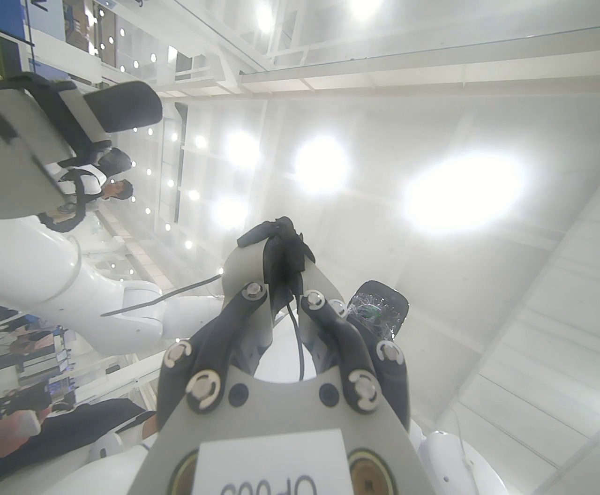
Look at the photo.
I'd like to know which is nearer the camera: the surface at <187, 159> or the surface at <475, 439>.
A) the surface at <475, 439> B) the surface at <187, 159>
A) the surface at <475, 439>
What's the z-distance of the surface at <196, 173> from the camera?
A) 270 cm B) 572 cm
B) 572 cm
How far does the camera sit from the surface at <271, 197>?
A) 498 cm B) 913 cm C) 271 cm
A) 498 cm
